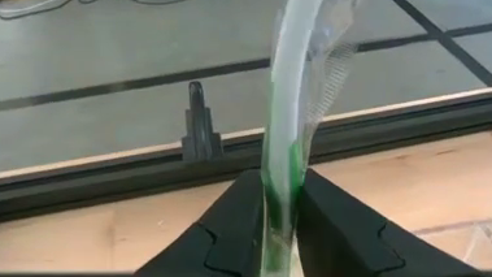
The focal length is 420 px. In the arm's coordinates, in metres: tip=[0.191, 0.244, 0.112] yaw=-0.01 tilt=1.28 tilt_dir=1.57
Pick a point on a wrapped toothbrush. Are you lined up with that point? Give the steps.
Wrapped toothbrush: at (325, 29)
Spot straight below the gripper: (281, 185)
Error right in the picture ≈ 0.008 m
Error up in the picture ≈ 0.002 m
Picture right, in the arm's axes = (cos(yaw), sin(yaw)) = (cos(-0.01), sin(-0.01)) = (1.000, -0.010)
Picture up, in the arm's axes = (-sin(yaw), cos(yaw)) = (0.010, 1.000)
Move = error right * picture right + error up * picture up = 0.008 * (1.000, -0.010) + 0.002 * (0.010, 1.000) = (0.008, 0.002) m
New position = tip + move = (0.191, 0.244) + (0.008, 0.002) = (0.199, 0.246) m
Distance to move = sqrt(0.008^2 + 0.002^2) = 0.008 m
Lined up (within 0.02 m)? 0.008 < 0.02, so yes
